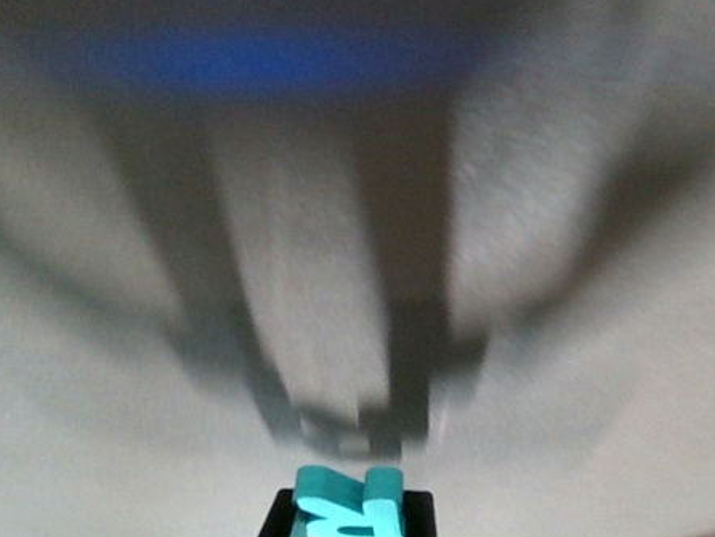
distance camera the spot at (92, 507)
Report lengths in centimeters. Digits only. 21
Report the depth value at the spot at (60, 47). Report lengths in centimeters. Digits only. 8
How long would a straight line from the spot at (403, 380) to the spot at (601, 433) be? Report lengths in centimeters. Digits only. 6
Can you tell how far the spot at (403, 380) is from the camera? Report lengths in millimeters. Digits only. 132
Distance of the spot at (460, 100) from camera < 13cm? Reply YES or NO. YES
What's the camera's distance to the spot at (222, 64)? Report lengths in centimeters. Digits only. 8
